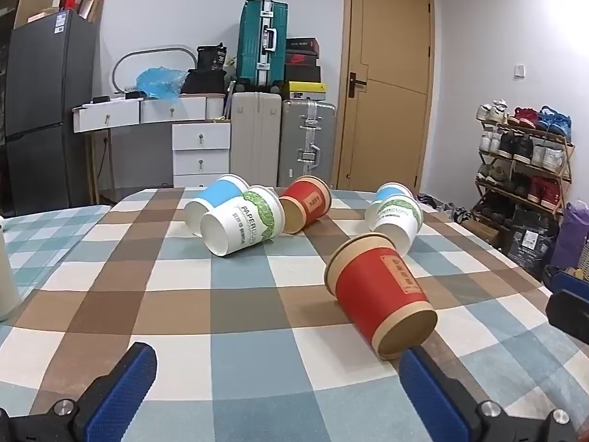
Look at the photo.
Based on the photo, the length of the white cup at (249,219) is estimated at 10.5 centimetres.
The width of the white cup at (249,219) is 5.9 centimetres.
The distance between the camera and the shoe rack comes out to 164.6 centimetres.
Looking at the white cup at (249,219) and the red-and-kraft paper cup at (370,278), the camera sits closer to the red-and-kraft paper cup.
